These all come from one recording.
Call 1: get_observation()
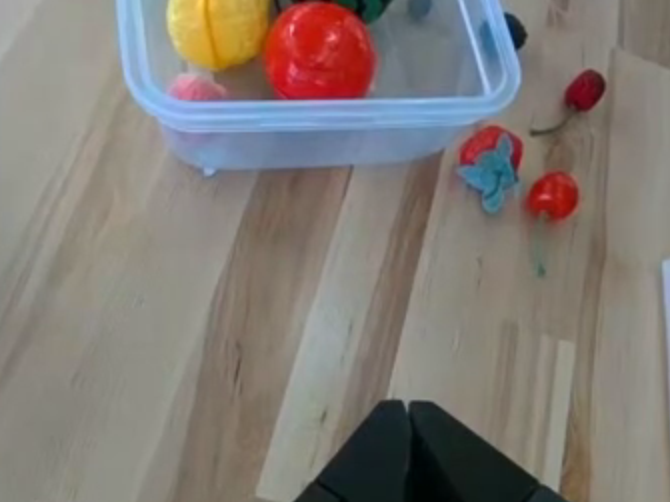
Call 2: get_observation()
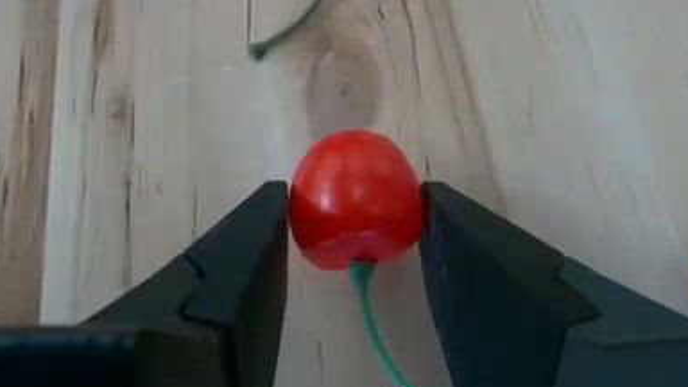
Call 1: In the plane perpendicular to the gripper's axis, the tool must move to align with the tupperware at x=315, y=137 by 1.2 in to the left and 1.4 in up.
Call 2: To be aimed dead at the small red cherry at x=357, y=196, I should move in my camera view up.
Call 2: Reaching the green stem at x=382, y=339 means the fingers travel 0.2 in to the right, 1.0 in down and 0.2 in back.
